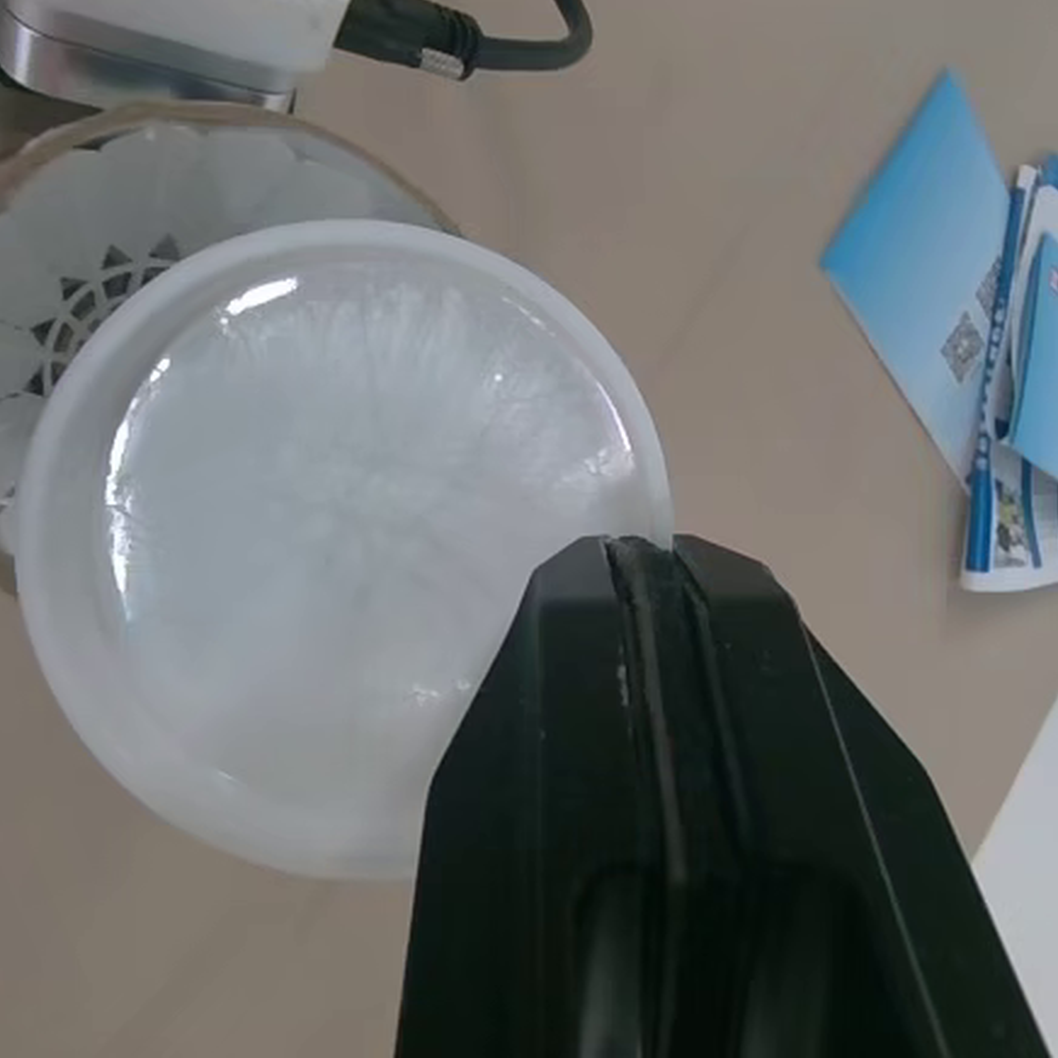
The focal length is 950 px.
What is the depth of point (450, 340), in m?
0.107
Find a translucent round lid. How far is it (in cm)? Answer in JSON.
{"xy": [328, 535], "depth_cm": 11.0}
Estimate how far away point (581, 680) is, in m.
0.067
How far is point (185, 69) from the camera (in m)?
0.142
